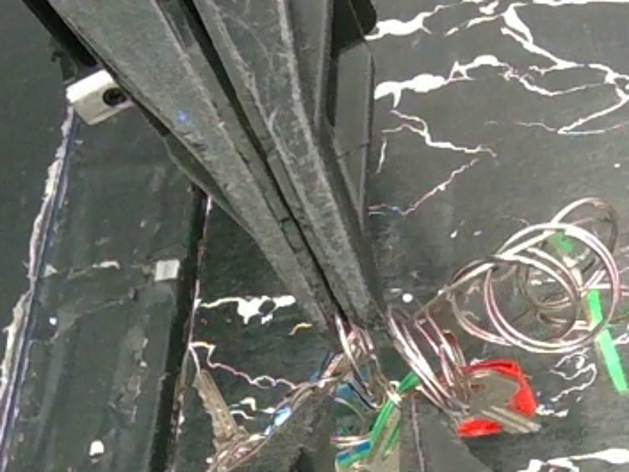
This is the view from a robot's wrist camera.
- less depth (the surface at (79,146) vs the surface at (604,207)): the surface at (604,207)
- the surface at (163,439) camera range: 285 millimetres
- depth at the surface at (305,59): 143 millimetres
- distance from camera to the surface at (489,109): 310 millimetres
- the surface at (490,260) depth (from camera): 271 millimetres
